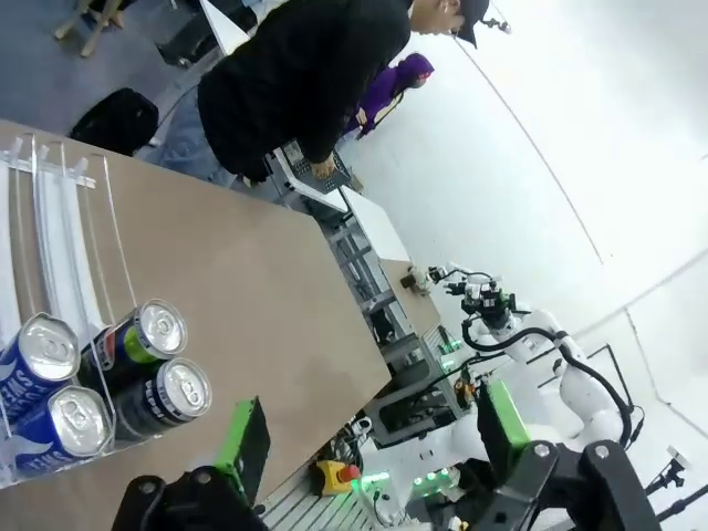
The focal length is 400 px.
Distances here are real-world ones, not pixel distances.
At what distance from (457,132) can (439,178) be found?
0.652 m

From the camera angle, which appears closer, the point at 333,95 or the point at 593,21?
the point at 333,95

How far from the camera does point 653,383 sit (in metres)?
3.725

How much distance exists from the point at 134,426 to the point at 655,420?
511.7cm

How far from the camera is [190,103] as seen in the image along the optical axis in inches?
39.03

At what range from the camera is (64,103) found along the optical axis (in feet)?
4.481

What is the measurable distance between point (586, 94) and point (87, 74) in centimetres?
495.6

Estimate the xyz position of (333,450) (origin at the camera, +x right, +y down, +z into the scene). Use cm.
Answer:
(-7.2, 41.7, 95.3)

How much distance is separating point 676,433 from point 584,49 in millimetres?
4752

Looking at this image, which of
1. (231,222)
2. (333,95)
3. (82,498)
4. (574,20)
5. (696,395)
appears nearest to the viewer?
(82,498)

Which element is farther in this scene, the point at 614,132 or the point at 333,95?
the point at 614,132

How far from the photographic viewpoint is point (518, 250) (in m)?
4.375

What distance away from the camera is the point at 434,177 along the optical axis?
186.10 inches

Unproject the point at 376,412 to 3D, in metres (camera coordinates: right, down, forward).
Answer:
(0.114, 0.978, 2.999)

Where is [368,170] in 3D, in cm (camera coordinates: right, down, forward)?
(8.9, -148.1, 499.5)

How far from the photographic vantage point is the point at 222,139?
3.309 ft

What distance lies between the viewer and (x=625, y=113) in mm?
3743

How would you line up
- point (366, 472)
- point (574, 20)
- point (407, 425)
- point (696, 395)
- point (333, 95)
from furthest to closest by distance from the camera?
point (574, 20), point (696, 395), point (407, 425), point (366, 472), point (333, 95)

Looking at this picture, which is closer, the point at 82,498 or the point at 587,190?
the point at 82,498

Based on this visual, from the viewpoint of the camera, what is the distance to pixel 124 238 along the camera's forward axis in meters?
0.510

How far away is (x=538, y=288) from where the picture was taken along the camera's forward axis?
429.4 centimetres

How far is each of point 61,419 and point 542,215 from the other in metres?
4.768

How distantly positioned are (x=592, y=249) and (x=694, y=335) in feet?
5.543
